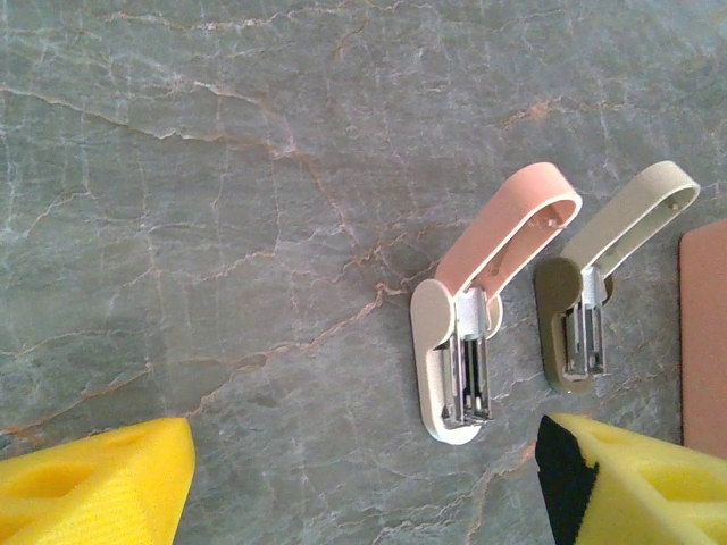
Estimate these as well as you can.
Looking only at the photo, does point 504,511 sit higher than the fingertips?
no
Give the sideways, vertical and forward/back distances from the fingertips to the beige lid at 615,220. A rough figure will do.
107 mm right, 9 mm up, 114 mm forward
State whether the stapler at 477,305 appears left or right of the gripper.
right
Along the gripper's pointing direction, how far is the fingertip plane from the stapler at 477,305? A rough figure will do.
about 85 mm
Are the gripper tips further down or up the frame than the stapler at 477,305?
down
